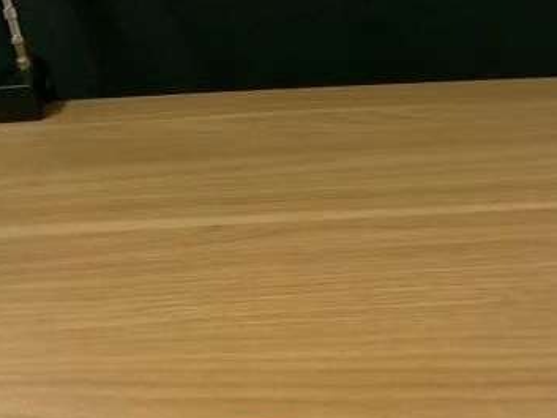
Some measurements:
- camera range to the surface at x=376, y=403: 0.282 m.
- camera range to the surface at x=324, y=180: 0.460 m.
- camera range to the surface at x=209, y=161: 0.491 m.
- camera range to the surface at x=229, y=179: 0.467 m.
